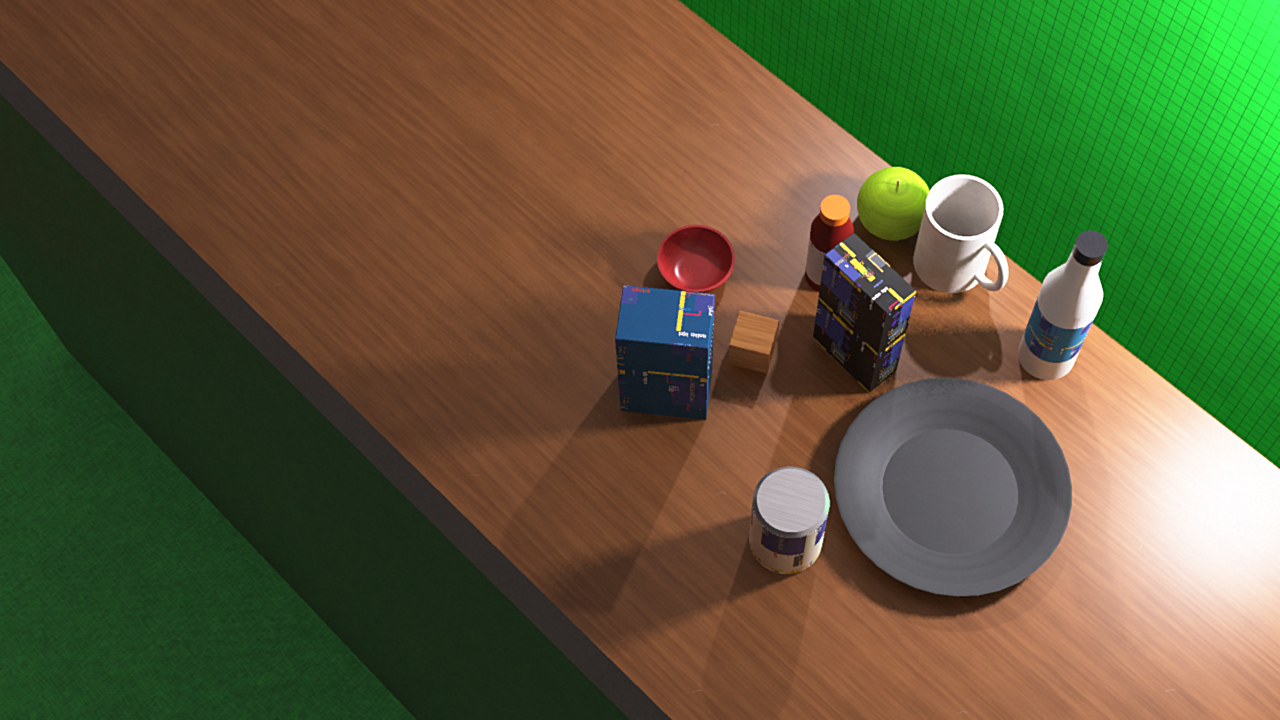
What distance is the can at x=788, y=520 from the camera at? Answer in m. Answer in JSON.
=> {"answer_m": 1.63}
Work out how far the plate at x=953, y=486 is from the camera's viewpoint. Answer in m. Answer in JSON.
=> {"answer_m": 1.76}
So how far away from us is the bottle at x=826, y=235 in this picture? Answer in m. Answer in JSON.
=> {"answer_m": 1.77}
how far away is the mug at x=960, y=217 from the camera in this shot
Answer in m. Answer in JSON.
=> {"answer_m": 1.87}
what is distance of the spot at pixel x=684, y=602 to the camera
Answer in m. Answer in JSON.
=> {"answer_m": 1.71}
